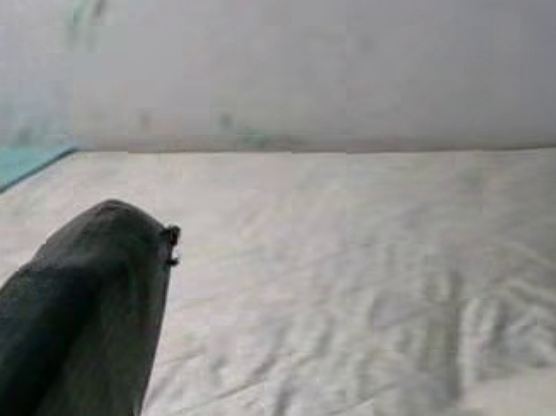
which of the spot at pixel (x=485, y=285) and the spot at pixel (x=40, y=193) does the camera see from farther away the spot at pixel (x=40, y=193)
I need to know if the spot at pixel (x=110, y=184) is closer than 80 centimetres to the camera. no
Taking depth into account, what's the distance between the spot at pixel (x=517, y=191) and the spot at pixel (x=372, y=382)? Roughly is fine. Don't use digits. forty-nine centimetres
What distance separates the spot at pixel (x=364, y=215) from the camera? Roughly is fine. Don't use digits. one hundred seven centimetres
